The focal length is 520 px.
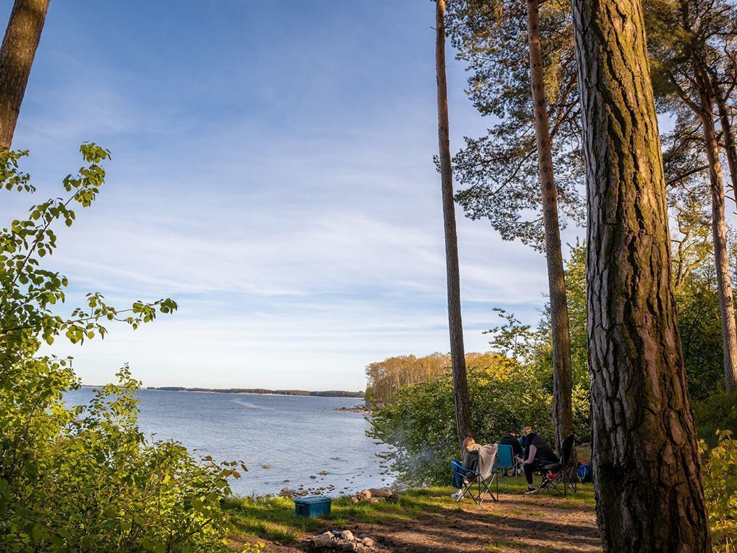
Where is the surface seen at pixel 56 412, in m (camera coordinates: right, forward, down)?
(-1.77, 3.00, 0.77)

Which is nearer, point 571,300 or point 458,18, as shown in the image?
point 458,18

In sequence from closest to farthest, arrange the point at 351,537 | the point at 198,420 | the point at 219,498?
the point at 219,498 < the point at 351,537 < the point at 198,420

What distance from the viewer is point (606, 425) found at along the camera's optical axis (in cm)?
244

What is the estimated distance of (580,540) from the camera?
209 inches

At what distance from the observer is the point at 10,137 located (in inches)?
162

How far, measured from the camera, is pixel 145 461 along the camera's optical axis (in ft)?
9.87

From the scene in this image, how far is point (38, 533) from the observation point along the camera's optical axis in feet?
5.54

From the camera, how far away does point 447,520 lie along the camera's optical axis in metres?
6.40

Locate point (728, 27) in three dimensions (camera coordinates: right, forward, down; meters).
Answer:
(8.20, 11.85, -5.67)

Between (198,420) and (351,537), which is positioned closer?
(351,537)

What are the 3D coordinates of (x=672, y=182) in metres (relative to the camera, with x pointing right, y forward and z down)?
(8.01, 13.72, -2.48)

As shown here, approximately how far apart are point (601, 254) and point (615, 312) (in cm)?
30

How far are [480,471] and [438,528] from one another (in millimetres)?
1454

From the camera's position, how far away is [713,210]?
12269 mm

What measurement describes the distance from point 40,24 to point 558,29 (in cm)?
895

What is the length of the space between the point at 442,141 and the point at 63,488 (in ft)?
27.4

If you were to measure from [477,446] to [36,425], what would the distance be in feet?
19.9

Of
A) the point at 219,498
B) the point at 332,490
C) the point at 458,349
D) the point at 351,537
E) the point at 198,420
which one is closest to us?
the point at 219,498

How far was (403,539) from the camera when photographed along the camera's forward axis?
5505 millimetres

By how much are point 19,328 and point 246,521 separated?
4.18m

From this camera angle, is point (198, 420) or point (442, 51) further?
point (198, 420)

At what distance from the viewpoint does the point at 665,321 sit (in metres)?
2.47
